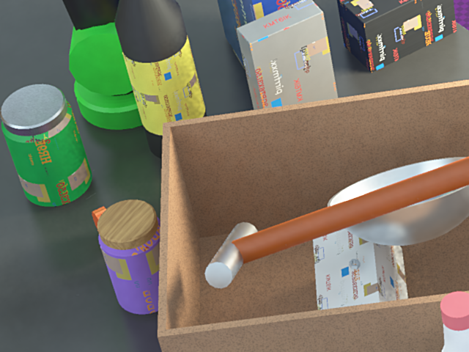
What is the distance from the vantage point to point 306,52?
6.148ft

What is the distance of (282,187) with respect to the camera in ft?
6.056

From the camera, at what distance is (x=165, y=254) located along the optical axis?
1.648m

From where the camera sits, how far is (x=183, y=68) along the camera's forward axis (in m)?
1.924

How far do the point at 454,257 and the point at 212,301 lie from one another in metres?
0.263

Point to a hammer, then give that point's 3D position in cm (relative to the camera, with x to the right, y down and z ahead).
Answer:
(330, 219), at (9.1, 4.1, 161.5)

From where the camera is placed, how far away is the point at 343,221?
1.613 metres

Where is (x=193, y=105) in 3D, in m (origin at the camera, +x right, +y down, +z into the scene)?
(-0.048, -0.081, 1.962)

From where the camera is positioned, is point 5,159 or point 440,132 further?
point 5,159

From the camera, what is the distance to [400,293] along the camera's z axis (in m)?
1.729

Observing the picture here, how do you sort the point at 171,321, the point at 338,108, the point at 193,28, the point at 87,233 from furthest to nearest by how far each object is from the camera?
the point at 193,28, the point at 87,233, the point at 338,108, the point at 171,321

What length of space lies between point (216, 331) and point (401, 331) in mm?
170

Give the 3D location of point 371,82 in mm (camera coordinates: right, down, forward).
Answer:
(165, -112, 2043)

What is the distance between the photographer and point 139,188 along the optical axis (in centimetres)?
197.7

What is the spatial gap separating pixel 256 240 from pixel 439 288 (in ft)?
0.798

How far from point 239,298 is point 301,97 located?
0.806ft

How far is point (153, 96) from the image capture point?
193.5 centimetres
